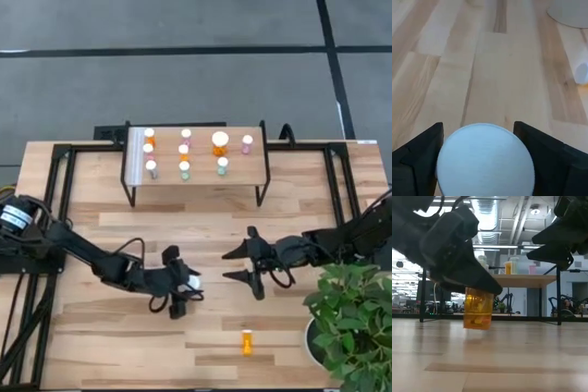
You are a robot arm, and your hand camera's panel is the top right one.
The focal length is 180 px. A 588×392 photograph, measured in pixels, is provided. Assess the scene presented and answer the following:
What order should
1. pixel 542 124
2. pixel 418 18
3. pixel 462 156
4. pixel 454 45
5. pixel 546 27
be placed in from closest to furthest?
pixel 462 156, pixel 542 124, pixel 454 45, pixel 418 18, pixel 546 27

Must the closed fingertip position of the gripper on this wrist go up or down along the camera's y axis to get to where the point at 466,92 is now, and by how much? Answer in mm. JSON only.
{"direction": "up", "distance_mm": 26}

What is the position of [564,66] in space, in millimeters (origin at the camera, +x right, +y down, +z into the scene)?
(102, -44, 263)

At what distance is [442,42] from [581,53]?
0.689 feet

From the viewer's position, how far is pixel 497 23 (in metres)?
0.307

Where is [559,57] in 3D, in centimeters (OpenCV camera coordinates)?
(9.8, -5.8, 27.3)

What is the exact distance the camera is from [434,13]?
11.62 inches

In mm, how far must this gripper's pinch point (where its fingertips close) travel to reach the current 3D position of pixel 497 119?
77

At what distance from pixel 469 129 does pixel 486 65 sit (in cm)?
15.1

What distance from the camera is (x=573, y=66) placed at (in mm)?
266

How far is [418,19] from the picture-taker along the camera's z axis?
0.902 ft

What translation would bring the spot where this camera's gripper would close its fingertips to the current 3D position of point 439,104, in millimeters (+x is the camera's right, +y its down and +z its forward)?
(-46, -13, 72)

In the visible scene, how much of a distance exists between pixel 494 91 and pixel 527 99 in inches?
1.52

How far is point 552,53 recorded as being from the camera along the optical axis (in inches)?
10.93

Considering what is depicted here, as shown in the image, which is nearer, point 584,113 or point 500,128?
point 500,128

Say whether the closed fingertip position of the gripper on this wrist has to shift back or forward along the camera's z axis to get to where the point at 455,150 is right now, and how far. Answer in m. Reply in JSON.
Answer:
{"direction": "back", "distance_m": 0.023}

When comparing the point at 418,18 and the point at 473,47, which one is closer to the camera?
the point at 473,47

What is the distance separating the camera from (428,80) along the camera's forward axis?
19.9 centimetres

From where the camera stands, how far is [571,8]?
0.319m

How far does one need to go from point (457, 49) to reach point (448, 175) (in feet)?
0.650

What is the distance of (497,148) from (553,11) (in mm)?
329

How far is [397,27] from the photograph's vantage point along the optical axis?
25.2 centimetres

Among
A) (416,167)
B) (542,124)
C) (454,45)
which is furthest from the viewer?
(454,45)

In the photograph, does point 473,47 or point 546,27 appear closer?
point 473,47

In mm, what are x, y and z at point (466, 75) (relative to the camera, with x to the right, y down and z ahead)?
(-29, -27, 216)

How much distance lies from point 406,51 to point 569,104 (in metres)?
0.213

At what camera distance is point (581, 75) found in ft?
0.768
